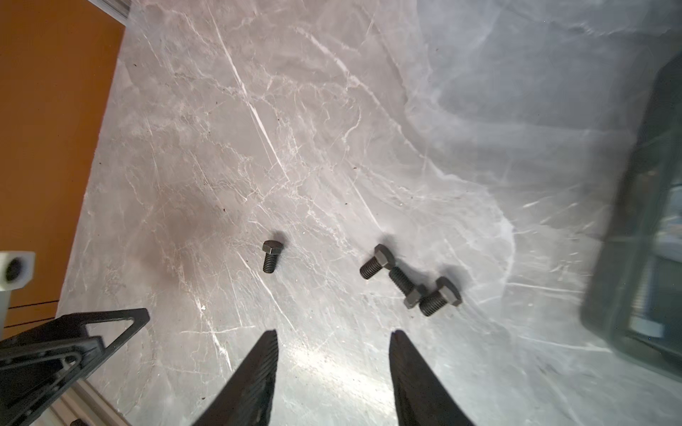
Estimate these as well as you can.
<question>Scanning the image from right to left, would you reach the dark hex-head metal bolt seen at (446, 295) after or before the gripper?
[a] before
[b] after</question>
<answer>[a]</answer>
<question>If I widen the canvas only on the side opposite where the dark fastener seen at (382, 261) lies relative to the gripper, do I extend the left or right edge?
[a] left
[b] right</question>
<answer>[a]</answer>
